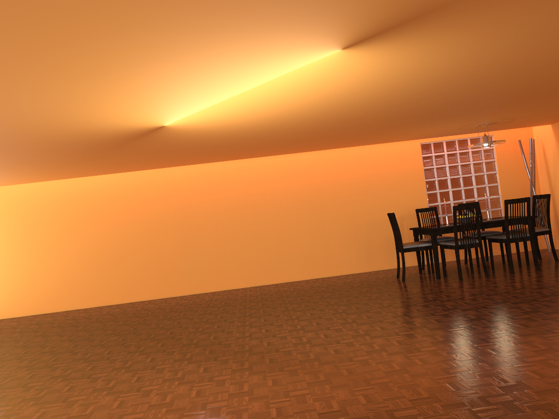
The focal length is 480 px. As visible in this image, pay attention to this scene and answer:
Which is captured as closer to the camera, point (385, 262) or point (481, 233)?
point (481, 233)

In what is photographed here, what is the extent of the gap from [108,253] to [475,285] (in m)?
4.62

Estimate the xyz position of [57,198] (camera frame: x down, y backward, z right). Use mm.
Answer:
(-144, -6547, -3001)

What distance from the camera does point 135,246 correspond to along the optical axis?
6596mm

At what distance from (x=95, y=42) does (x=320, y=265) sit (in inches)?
202

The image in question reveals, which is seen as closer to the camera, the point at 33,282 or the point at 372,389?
the point at 372,389

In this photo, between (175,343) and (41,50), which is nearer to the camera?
(41,50)

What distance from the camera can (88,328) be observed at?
16.4ft

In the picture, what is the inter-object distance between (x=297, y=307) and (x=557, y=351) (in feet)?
8.25

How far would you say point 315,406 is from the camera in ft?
7.43

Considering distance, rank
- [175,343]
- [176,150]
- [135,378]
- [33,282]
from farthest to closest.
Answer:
[33,282], [176,150], [175,343], [135,378]

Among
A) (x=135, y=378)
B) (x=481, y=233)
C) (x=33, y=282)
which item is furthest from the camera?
(x=33, y=282)

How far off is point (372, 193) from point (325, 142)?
1.46 metres

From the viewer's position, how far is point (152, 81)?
2613mm

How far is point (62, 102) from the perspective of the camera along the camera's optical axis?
2806mm

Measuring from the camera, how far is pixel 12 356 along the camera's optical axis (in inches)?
162

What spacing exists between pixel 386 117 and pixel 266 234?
2749 millimetres

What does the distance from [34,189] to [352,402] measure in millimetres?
5741

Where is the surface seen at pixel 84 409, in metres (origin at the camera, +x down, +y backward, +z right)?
(1.08, -2.60, -1.05)

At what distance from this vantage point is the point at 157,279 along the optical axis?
21.7ft

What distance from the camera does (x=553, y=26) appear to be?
2511 millimetres

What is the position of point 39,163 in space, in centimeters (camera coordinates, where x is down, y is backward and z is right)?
(-45, -479, -237)

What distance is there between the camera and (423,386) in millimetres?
2354
